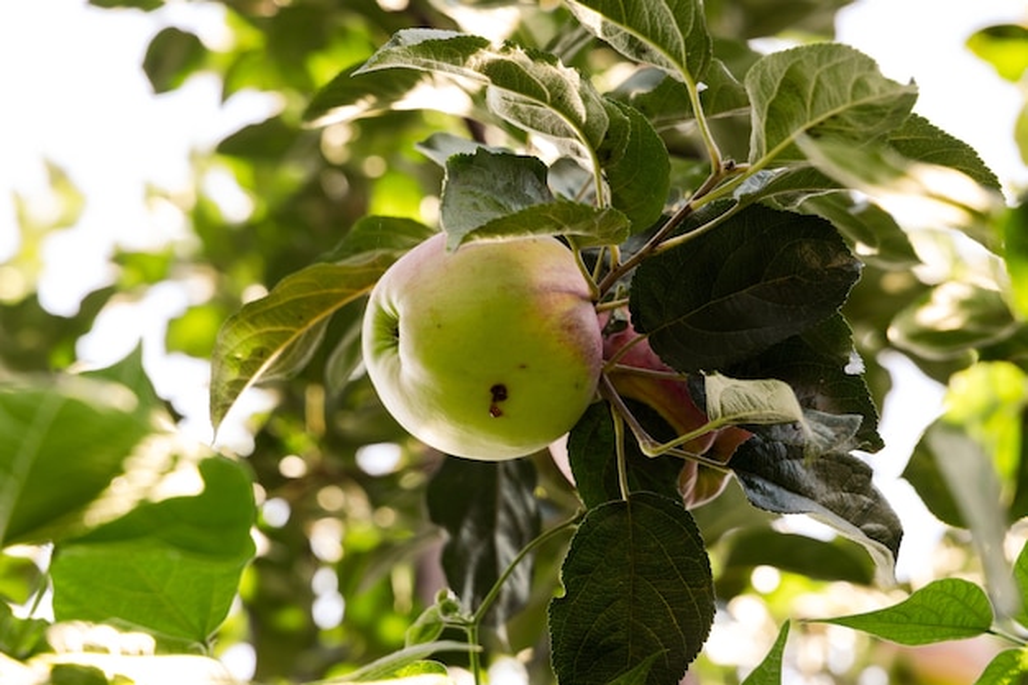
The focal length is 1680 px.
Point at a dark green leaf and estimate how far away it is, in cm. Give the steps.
Pixel: (504, 79)
Opposite edges: (393, 36), (606, 122)
Size in the image = √((606 − 393)² + (122 − 36)²) = 230 px
Real size ≈ 6.2 cm
Distance from the camera = focal length × real size ÷ size in the image = 1680 × 6.2 ÷ 230 = 45.3 cm
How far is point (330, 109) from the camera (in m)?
0.585
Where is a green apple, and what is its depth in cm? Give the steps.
Pixel: (485, 345)
Opposite edges: (363, 337), (601, 352)
Size in the image = √((601 − 363)² + (352 − 337)²) = 238 px
Real size ≈ 6.7 cm
Distance from the camera = focal length × real size ÷ size in the image = 1680 × 6.7 ÷ 238 = 47.3 cm
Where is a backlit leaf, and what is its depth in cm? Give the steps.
Pixel: (163, 560)
Opposite edges: (55, 615), (253, 511)
Size in the image = √((253 − 55)² + (615 − 511)²) = 224 px
Real size ≈ 6.0 cm
Distance from the camera = focal length × real size ÷ size in the image = 1680 × 6.0 ÷ 224 = 45.0 cm
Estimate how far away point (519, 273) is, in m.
0.466
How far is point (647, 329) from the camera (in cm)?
47.2
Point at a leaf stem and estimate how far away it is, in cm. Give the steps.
Pixel: (516, 562)
Opposite edges: (470, 623), (580, 511)
Size in the image = √((580 − 470)² + (623 − 511)²) = 157 px
Real size ≈ 4.7 cm
Distance from the camera = focal length × real size ÷ size in the image = 1680 × 4.7 ÷ 157 = 50.3 cm
